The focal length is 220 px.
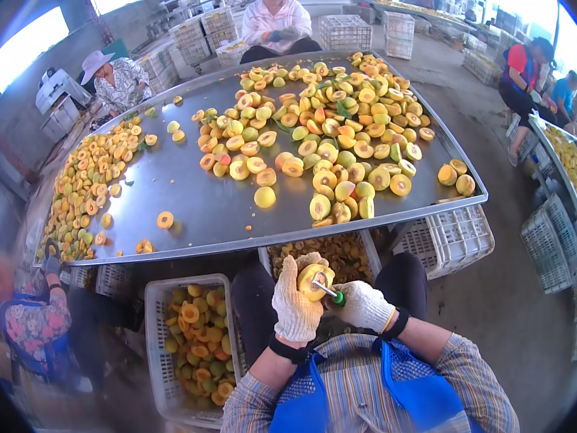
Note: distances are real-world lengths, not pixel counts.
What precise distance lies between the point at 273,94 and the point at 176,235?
2.420 ft

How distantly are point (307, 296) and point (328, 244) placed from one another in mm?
404

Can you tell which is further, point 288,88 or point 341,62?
point 341,62

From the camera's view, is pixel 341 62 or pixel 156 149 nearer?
pixel 156 149

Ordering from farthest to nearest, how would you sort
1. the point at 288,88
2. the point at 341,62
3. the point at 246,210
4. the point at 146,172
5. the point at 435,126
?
1. the point at 341,62
2. the point at 288,88
3. the point at 146,172
4. the point at 435,126
5. the point at 246,210

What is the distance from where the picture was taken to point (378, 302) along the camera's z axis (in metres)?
0.351

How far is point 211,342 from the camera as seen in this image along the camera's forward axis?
0.658 meters

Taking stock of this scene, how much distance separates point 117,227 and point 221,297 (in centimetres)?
51.7

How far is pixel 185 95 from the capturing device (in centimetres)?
107.6

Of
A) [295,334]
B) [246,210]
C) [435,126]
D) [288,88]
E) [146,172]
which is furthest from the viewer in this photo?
[288,88]

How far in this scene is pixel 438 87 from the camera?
146.0 centimetres

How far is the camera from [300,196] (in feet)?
2.139

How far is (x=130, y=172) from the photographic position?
81.8 cm

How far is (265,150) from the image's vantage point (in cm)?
72.8

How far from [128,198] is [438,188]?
1.161 metres

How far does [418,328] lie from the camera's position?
30.2 centimetres

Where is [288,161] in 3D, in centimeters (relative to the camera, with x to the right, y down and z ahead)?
(0.1, -15.1, 60.1)

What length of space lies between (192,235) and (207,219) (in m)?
0.068

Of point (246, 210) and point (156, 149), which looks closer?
point (246, 210)

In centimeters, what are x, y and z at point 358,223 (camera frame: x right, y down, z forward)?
(16.3, 1.7, 49.9)

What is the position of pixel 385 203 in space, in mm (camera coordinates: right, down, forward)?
(290, -37, 619)

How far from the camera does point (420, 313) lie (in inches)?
17.88

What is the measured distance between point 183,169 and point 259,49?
1121 millimetres
